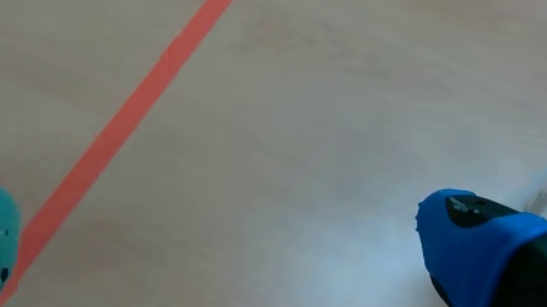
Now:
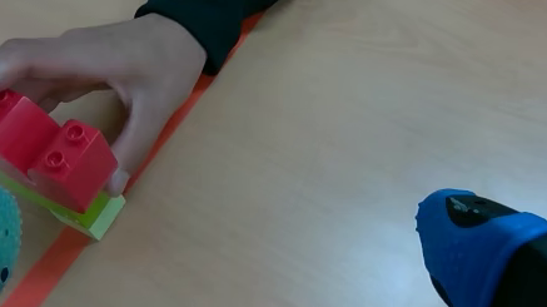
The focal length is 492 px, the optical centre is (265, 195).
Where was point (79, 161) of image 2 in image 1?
moved
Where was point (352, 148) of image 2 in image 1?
[294, 156]
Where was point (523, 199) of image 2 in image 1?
hidden
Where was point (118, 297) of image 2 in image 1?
out of view
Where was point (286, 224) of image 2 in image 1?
[230, 232]
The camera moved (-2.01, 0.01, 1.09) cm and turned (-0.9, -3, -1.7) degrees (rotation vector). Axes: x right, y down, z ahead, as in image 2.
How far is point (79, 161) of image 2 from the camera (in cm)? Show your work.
In image 1: it moved, so can't triangulate
Depth ≈ 24.7 cm
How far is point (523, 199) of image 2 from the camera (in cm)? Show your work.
In image 1: hidden, so can't triangulate
Depth ≈ 33.2 cm
